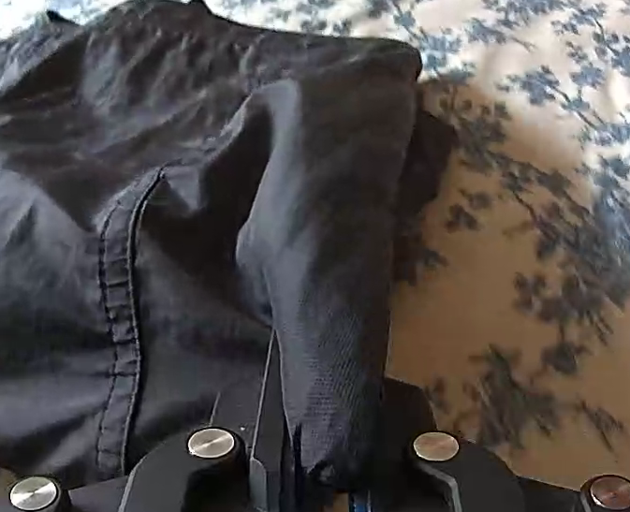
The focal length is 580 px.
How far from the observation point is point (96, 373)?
145 mm

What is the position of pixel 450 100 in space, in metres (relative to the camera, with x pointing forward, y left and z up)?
(0.345, -0.085, 0.096)

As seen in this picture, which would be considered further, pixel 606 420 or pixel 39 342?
pixel 606 420

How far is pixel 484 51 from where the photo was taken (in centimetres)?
38.1

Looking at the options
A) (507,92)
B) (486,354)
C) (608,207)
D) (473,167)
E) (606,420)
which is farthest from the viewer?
(507,92)

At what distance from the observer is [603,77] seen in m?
0.348

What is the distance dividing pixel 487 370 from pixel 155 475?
0.539 ft

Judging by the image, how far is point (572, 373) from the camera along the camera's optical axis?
19.7 centimetres

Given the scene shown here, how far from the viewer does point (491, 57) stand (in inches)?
14.82

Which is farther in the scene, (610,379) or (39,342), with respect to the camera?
(610,379)

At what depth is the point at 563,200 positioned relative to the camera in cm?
27.3

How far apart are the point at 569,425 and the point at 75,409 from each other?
157 millimetres

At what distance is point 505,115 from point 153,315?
260 mm

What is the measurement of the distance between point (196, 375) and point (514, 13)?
1.327 feet

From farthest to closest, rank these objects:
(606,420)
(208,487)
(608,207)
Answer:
(608,207)
(606,420)
(208,487)

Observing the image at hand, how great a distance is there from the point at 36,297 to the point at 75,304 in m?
0.012

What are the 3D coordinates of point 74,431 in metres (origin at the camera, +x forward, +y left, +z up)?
(0.134, 0.061, -0.046)

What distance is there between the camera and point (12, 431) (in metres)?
0.133

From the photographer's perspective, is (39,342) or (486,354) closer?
(39,342)

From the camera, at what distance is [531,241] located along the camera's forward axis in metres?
0.253

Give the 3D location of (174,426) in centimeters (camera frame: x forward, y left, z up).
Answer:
(13.5, 3.4, -4.3)

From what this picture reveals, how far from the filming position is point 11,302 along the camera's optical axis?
149mm

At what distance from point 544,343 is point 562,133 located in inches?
6.24
